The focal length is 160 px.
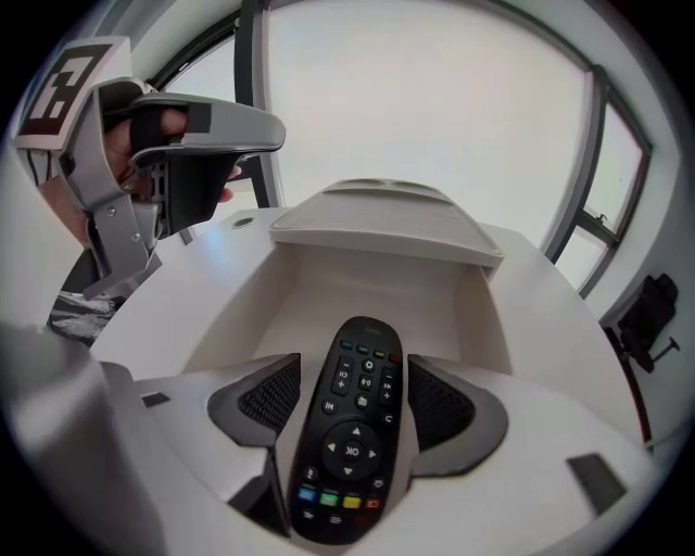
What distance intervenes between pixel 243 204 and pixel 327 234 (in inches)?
40.74

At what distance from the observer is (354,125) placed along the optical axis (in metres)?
0.531

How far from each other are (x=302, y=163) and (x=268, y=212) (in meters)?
0.422

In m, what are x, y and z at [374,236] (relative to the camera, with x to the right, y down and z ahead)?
(0.017, -0.028, 0.110)

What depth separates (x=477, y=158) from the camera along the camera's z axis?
1.675ft

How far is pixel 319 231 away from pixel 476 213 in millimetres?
904

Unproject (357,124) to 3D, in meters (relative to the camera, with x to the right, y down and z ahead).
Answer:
(0.034, -0.625, 0.526)

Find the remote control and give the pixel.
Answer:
(350, 446)

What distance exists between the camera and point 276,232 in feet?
0.409

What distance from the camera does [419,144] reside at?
540mm

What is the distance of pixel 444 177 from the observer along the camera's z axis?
605 mm

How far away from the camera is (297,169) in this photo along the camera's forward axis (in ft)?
2.238

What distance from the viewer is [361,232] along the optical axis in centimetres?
11.2

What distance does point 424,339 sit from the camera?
14.0 centimetres

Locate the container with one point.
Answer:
[358,288]

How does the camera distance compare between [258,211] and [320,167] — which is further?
[320,167]

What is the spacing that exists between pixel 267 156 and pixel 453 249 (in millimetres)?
857

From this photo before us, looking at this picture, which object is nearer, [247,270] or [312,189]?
[247,270]
